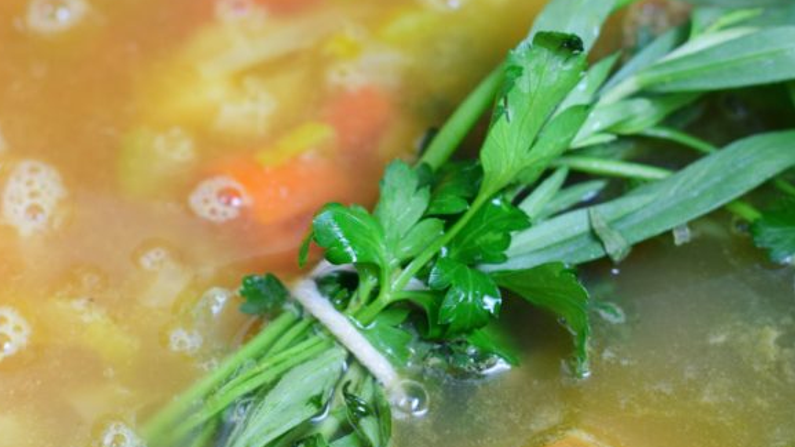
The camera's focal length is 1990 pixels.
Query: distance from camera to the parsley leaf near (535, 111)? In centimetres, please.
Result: 22.0cm
